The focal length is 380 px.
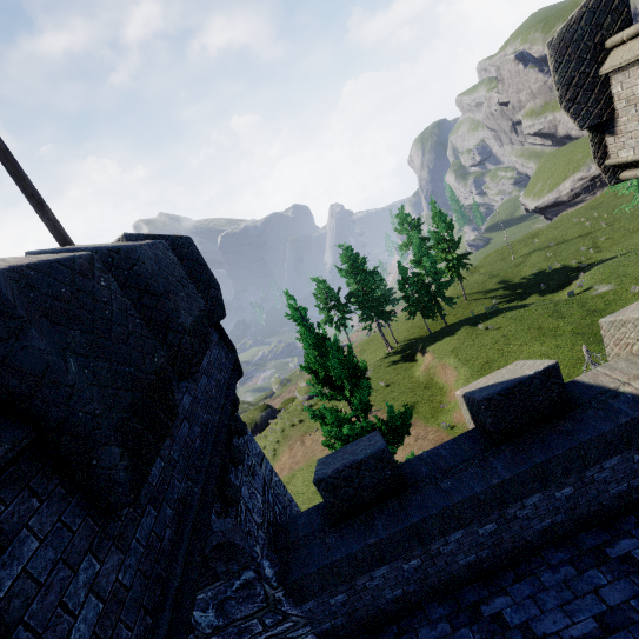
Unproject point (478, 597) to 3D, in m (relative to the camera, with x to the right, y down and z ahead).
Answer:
(2.54, 4.46, 5.87)

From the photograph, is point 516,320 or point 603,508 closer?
point 603,508

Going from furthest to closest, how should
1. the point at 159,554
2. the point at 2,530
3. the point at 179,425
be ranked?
the point at 179,425 > the point at 159,554 > the point at 2,530

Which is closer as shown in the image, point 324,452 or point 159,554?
point 159,554

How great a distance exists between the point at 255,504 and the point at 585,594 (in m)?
5.21

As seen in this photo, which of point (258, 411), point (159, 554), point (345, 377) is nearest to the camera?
point (159, 554)

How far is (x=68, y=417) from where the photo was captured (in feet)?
7.95

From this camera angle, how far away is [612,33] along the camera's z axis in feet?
23.6

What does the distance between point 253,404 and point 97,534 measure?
73830mm

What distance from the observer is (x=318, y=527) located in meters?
6.37

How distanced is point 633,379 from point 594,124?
5.12 metres

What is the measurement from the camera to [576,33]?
293 inches

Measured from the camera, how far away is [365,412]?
12.3 m

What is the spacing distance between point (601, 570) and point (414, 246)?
35.8m

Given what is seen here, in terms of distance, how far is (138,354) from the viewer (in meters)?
3.23

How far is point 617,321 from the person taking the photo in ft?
22.6

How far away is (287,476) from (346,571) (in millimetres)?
29848

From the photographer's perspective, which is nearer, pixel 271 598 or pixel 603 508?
pixel 271 598

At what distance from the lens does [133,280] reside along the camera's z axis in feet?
15.3

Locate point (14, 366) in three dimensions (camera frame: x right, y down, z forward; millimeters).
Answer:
(-1927, 302, 2301)

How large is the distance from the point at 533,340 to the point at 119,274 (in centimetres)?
3148

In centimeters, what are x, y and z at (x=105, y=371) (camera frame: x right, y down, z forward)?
(-155, 38, 266)

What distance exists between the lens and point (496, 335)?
32.9 metres
